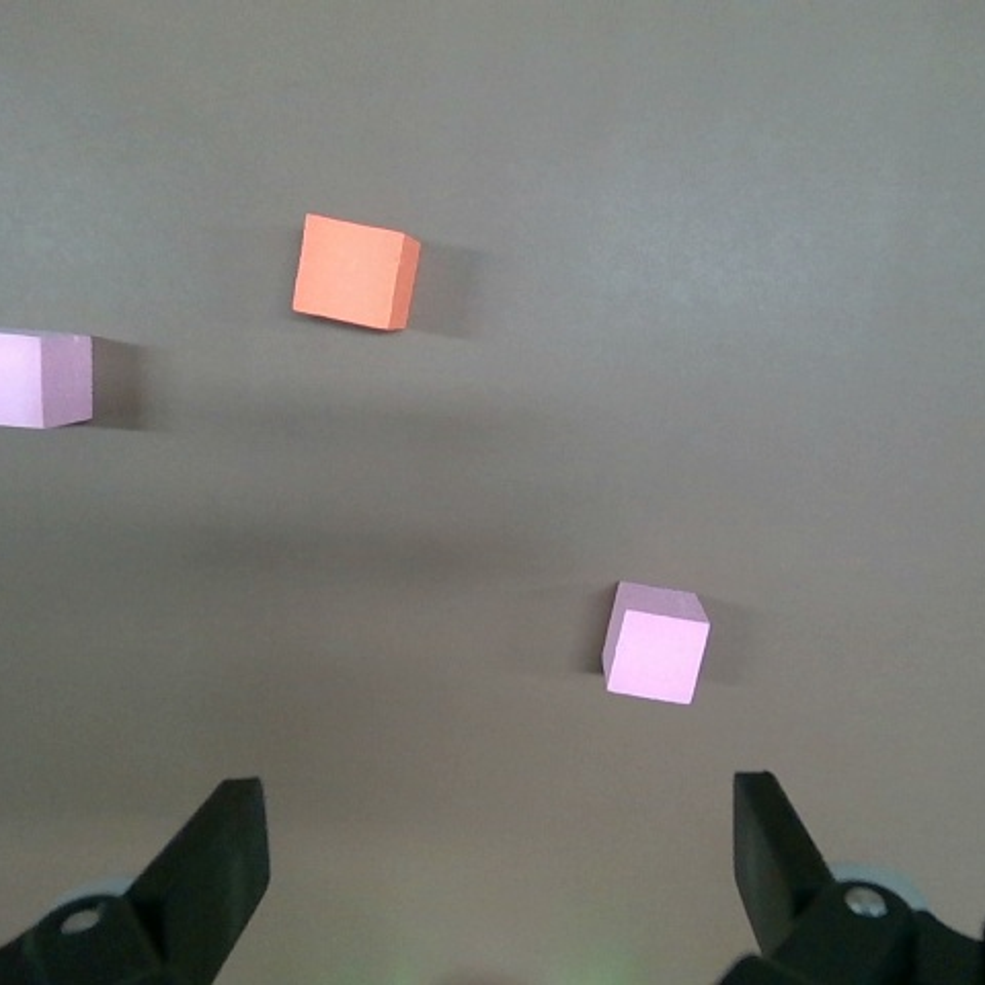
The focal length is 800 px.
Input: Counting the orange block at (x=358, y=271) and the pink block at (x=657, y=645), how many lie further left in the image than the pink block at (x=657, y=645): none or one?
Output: one
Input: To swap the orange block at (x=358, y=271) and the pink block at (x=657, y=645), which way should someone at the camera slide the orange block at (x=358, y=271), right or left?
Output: right
